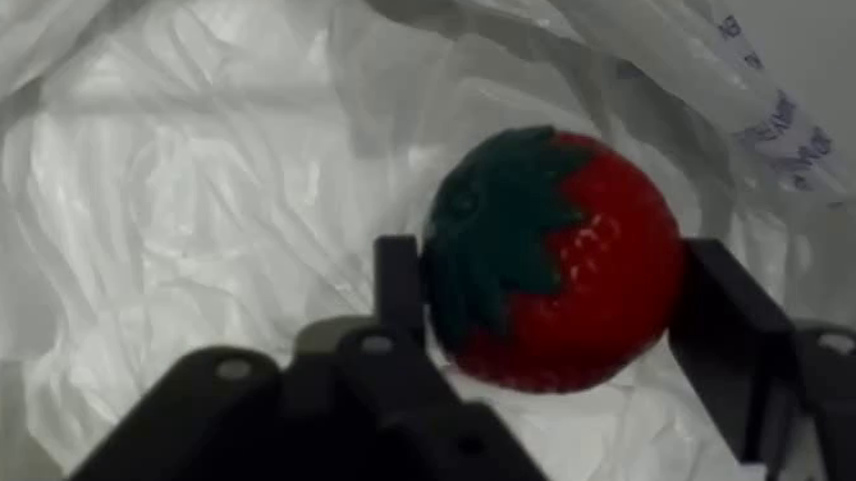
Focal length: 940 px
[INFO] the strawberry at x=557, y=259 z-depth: 5.8 in
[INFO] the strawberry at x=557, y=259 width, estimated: 1.7 in
